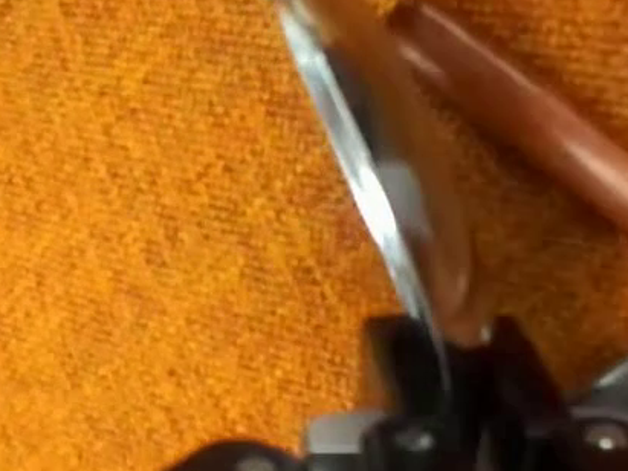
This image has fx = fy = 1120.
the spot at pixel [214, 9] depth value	200 millimetres
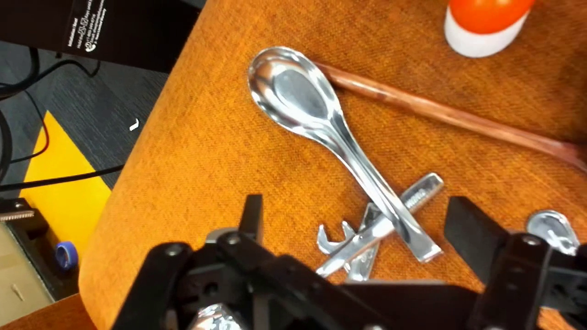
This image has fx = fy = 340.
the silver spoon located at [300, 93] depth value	208 millimetres
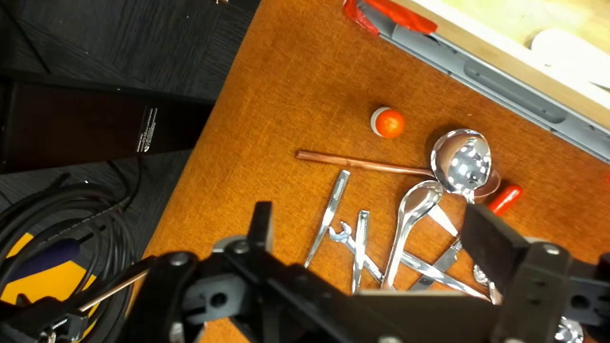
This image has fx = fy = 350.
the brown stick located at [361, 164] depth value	400 millimetres
